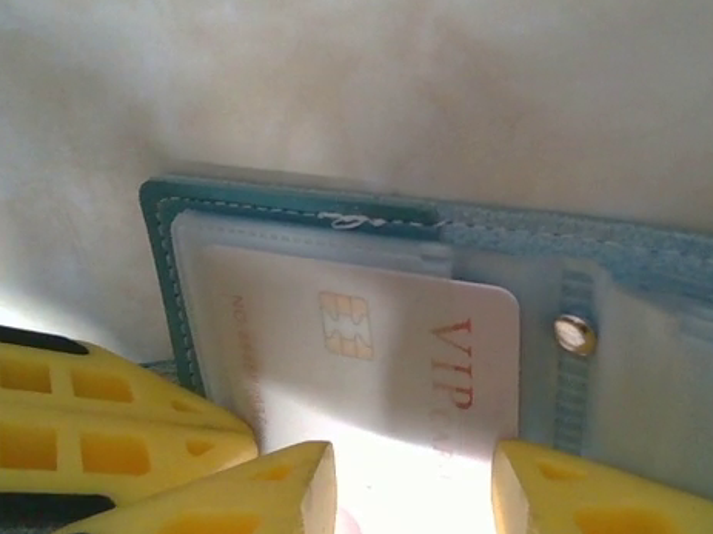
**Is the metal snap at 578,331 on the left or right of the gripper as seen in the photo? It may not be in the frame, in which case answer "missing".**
The metal snap at 578,331 is positioned to the gripper's right.

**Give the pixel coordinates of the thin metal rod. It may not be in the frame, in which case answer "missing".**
missing

